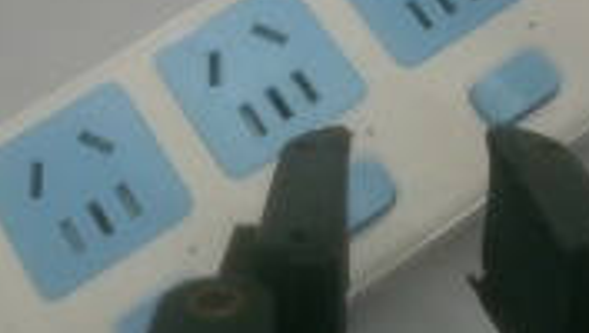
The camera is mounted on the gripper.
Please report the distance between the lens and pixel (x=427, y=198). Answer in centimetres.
14.3 cm

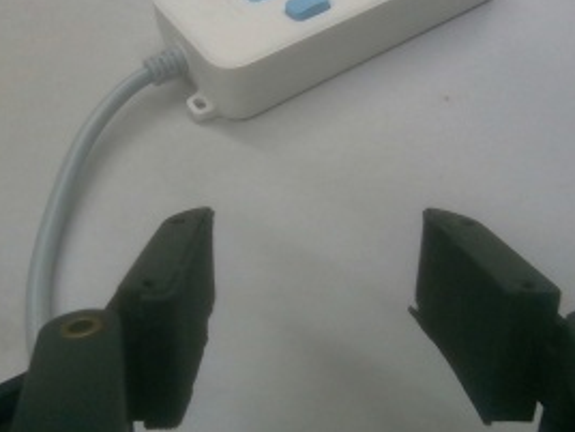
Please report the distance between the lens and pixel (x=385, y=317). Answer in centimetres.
15.2 cm

